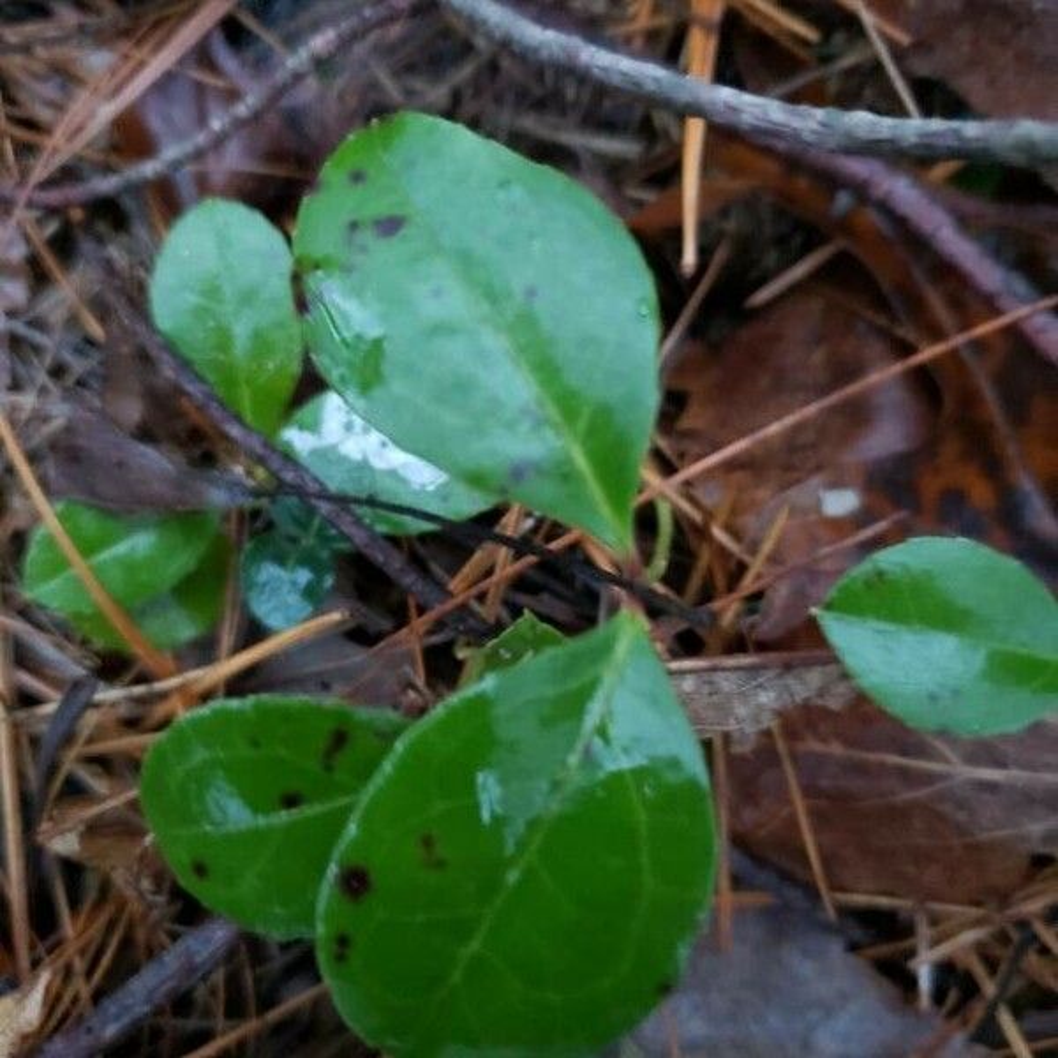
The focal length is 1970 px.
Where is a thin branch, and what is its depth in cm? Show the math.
Pixel: (521, 549)
Edges: (263, 492), (711, 616)
Size in pixels = sqrt((711 - 263)^2 + (616 - 492)^2) = 465 px
Real size ≈ 4.3 cm
Depth = focal length * real size / size in pixels = 1970 * 4.3 / 465 = 18.2 cm
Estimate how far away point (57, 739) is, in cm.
20.1
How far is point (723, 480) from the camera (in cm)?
20.3
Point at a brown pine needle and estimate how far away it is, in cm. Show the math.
Pixel: (803, 820)
Edges: (774, 722), (833, 921)
Size in pixels = sqrt((833 - 774)^2 + (921 - 722)^2) = 208 px
Real size ≈ 2.1 cm
Depth = focal length * real size / size in pixels = 1970 * 2.1 / 208 = 19.9 cm
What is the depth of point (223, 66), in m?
0.216
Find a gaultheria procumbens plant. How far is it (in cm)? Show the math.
Pixel: (540, 729)
Edges: (342, 150), (596, 1046)
Size in pixels = sqrt((596 - 342)^2 + (1046 - 150)^2) = 931 px
Real size ≈ 7.9 cm
Depth = focal length * real size / size in pixels = 1970 * 7.9 / 931 = 16.7 cm
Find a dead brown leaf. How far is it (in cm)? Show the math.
Pixel: (790, 1000)
Edges: (674, 993), (974, 1050)
Size in pixels = sqrt((974 - 674)^2 + (1050 - 993)^2) = 305 px
Real size ≈ 3.0 cm
Depth = focal length * real size / size in pixels = 1970 * 3.0 / 305 = 19.4 cm
